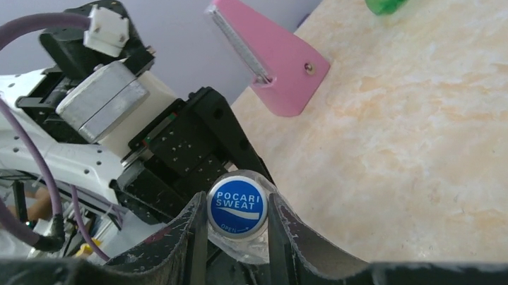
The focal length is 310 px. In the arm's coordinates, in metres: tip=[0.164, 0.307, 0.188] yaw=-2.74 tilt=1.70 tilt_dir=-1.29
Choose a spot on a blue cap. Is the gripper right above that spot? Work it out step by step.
Blue cap: at (237, 198)
Spot straight below the gripper: (240, 200)
Gap right in the image ≈ 0.005 m
Gap up in the image ≈ -0.006 m
Image right, in the arm's axes = (cos(yaw), sin(yaw)) = (cos(-2.74), sin(-2.74)) = (-0.920, -0.391)
Image up, in the arm's axes = (-sin(yaw), cos(yaw)) = (0.391, -0.920)
Move = gap right * image right + gap up * image up = 0.005 * (-0.920, -0.391) + (-0.006) * (0.391, -0.920) = (-0.007, 0.004) m
Goal = tip + move = (0.164, 0.307) + (-0.007, 0.004) = (0.157, 0.311) m
Length of the move = sqrt((-0.007)^2 + 0.004^2) = 0.008 m
Lined up (within 0.02 m)? 0.008 < 0.02, so yes
